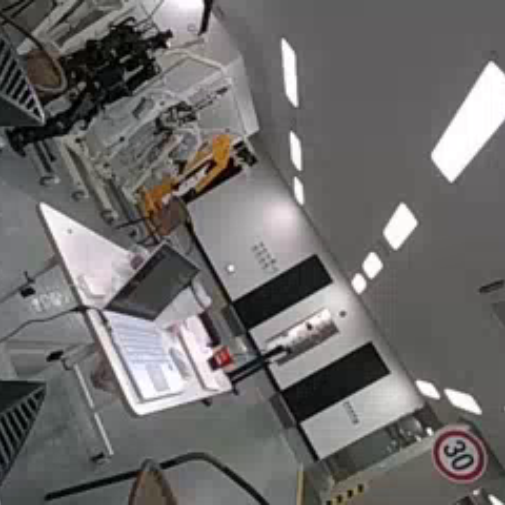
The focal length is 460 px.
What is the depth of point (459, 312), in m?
4.894
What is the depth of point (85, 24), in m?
4.030
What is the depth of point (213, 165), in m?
6.542
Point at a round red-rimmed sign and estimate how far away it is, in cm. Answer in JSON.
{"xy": [459, 449], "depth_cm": 403.7}
